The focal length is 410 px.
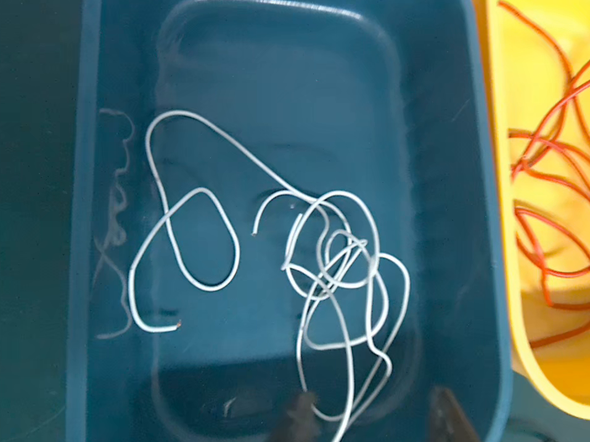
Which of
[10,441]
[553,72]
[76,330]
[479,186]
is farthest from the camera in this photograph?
[553,72]

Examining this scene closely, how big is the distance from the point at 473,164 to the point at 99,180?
0.506ft

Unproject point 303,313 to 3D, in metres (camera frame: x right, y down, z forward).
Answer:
(0.006, 0.044, 0.222)

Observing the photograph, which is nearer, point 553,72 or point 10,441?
point 10,441

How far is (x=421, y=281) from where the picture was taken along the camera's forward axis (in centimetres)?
22.8

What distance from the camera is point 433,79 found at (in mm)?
211

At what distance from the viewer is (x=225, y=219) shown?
0.216 meters

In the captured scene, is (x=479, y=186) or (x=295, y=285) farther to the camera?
(x=295, y=285)

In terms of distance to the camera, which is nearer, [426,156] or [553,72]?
[426,156]

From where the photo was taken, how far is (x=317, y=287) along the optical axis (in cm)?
22.5

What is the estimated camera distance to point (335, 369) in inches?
8.76

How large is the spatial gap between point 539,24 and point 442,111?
136mm

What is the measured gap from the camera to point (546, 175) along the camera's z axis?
252 millimetres

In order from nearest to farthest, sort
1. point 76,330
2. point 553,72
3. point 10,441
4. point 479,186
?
point 76,330 → point 479,186 → point 10,441 → point 553,72

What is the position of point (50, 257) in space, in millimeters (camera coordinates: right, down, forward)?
(-107, 14, 211)

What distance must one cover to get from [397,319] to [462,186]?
0.080 metres

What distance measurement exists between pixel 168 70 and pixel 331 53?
0.087 m

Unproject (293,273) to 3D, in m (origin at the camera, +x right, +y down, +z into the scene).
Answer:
(0.001, 0.025, 0.223)

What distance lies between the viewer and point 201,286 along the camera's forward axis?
0.214 metres

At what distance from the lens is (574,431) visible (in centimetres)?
24.7

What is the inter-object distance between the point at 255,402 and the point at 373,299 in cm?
7.5

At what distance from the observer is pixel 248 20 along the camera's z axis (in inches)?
8.92

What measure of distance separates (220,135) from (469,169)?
5.00 inches
